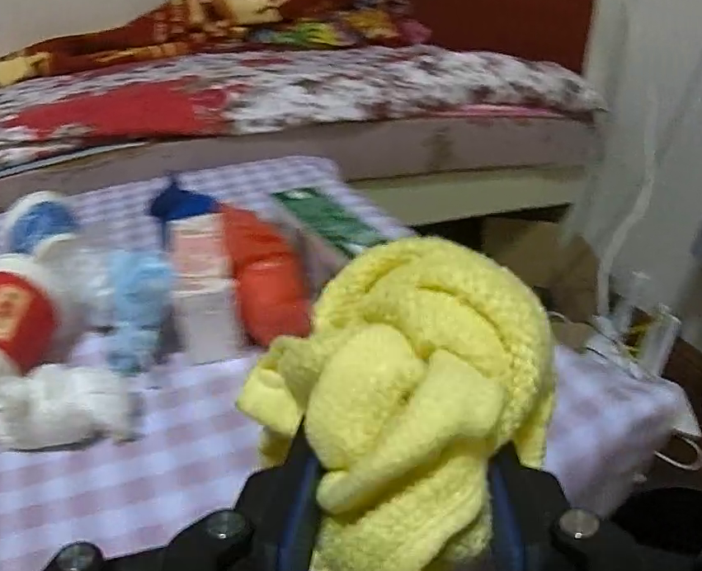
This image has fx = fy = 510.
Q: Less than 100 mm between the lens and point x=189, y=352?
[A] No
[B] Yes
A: [A]
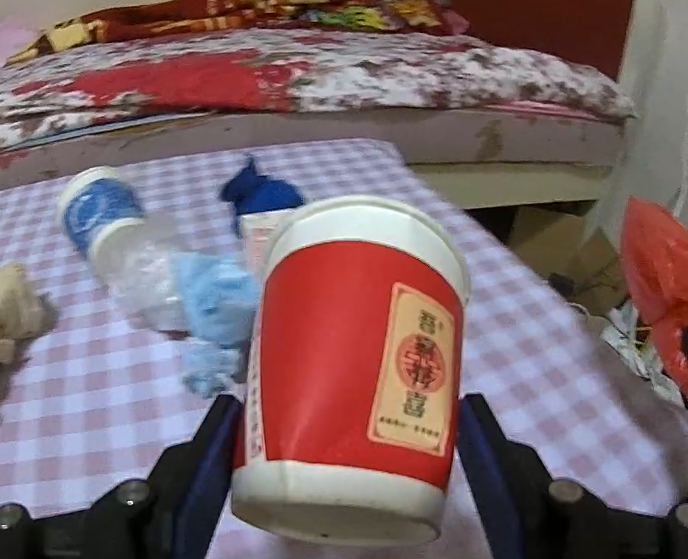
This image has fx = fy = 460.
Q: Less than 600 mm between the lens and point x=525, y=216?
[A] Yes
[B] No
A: [B]
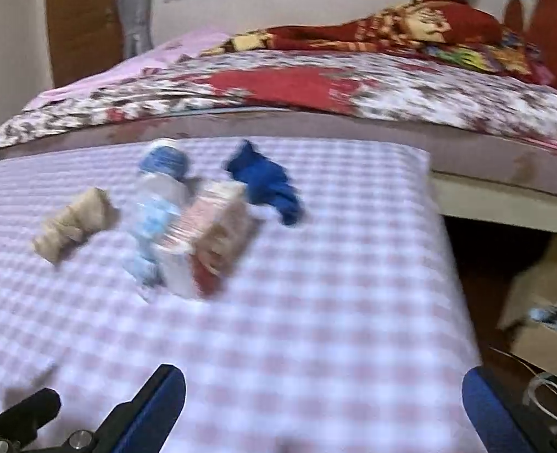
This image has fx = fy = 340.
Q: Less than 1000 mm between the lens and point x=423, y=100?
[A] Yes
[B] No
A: [A]
